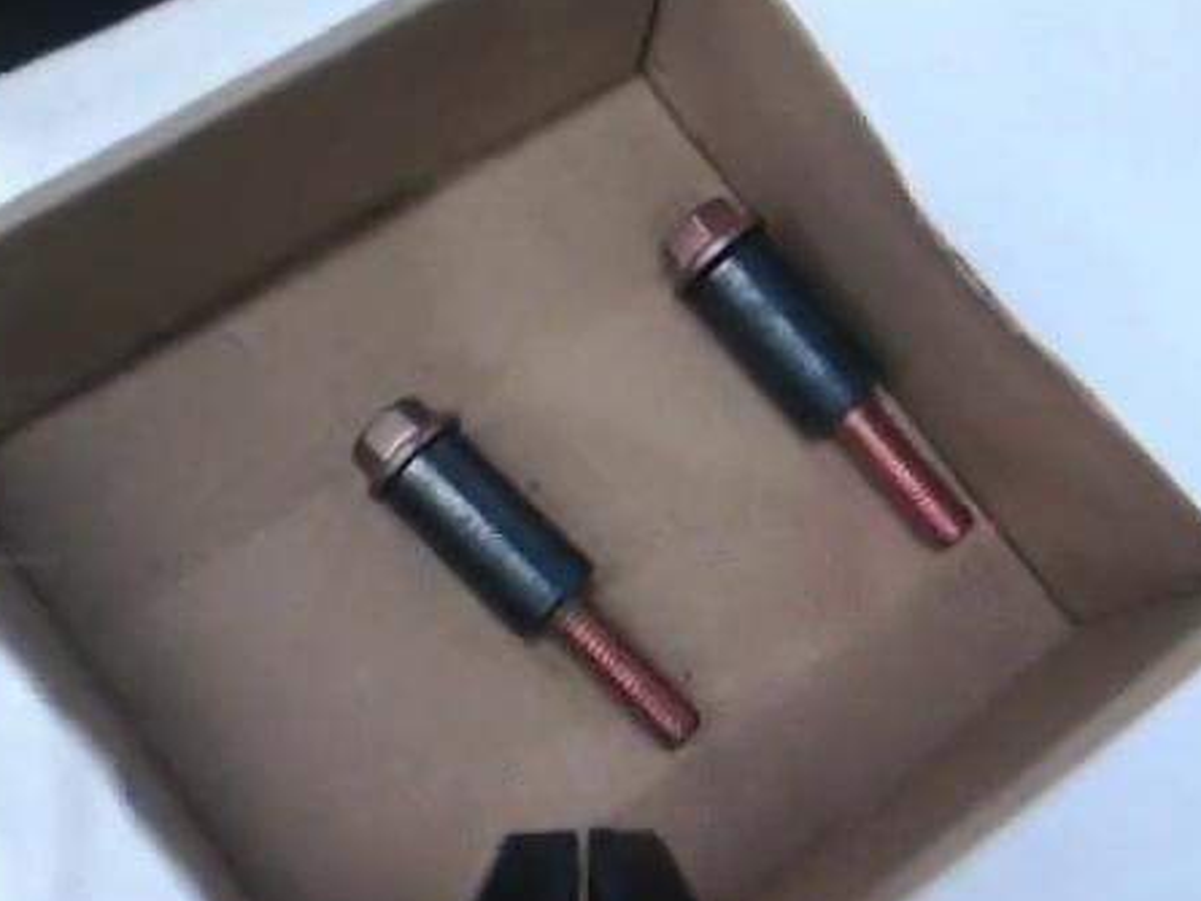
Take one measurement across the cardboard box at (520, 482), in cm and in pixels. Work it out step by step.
True size ≈ 14.0 cm
Opposite edges: (126, 778), (906, 194)
Size in the image = sqrt((906 - 126)^2 + (778 - 194)^2) = 974 px
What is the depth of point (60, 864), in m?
0.20
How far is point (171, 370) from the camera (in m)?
0.21
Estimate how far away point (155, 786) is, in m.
0.20
